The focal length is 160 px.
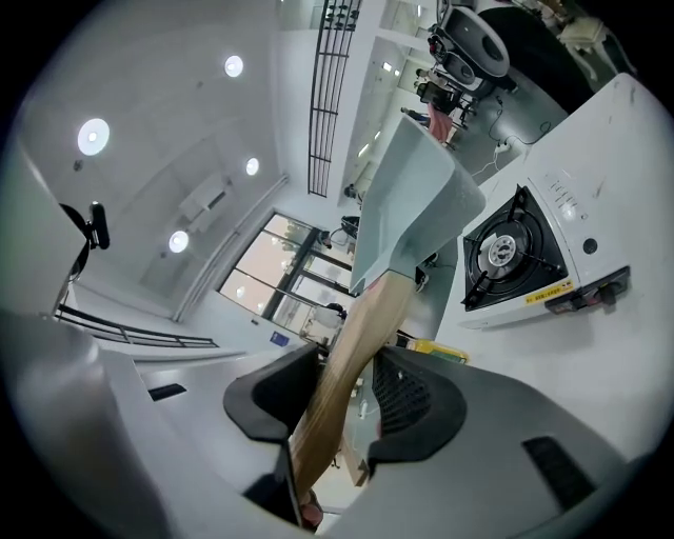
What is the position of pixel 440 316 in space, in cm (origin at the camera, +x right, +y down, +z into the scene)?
(112.0, 54.7, 161.1)

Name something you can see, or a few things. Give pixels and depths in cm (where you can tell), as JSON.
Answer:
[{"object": "pan", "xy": [412, 200]}, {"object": "stove", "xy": [513, 259]}, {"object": "handle", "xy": [353, 358], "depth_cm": 8.5}]

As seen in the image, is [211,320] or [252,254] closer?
[211,320]

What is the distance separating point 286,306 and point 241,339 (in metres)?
1.436

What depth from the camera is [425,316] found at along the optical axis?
6.117 ft

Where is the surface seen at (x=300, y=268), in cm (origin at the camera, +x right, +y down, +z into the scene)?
(-122.8, 1.4, 457.3)

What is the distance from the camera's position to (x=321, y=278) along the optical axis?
15.022ft

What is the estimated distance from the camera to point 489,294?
24.4 centimetres

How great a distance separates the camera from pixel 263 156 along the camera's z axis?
157.47 inches

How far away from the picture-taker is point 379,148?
4.409m

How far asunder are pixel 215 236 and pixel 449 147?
608.6cm

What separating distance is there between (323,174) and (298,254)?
8.843ft

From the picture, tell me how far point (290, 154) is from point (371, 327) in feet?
19.314

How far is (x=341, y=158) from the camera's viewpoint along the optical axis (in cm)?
400.7

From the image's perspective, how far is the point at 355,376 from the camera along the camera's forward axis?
8.3 centimetres

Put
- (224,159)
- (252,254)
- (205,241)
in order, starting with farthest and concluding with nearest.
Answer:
(252,254) > (205,241) > (224,159)

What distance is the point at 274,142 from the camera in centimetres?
399.6

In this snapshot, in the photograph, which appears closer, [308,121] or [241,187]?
[308,121]
